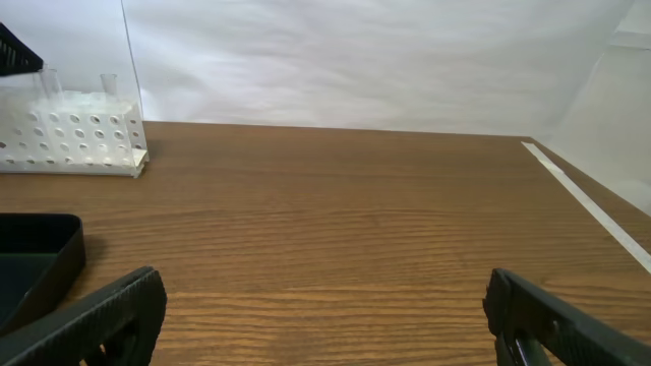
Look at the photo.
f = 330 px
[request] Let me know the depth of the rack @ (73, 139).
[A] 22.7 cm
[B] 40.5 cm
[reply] [B] 40.5 cm
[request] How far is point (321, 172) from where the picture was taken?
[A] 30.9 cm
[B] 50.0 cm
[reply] [B] 50.0 cm
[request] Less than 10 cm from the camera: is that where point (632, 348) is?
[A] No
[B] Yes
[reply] [B] Yes
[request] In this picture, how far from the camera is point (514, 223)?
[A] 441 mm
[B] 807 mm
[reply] [A] 441 mm
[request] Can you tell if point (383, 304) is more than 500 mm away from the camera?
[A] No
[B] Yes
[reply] [A] No
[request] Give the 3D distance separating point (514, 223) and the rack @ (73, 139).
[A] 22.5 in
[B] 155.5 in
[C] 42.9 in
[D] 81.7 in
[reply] [A] 22.5 in
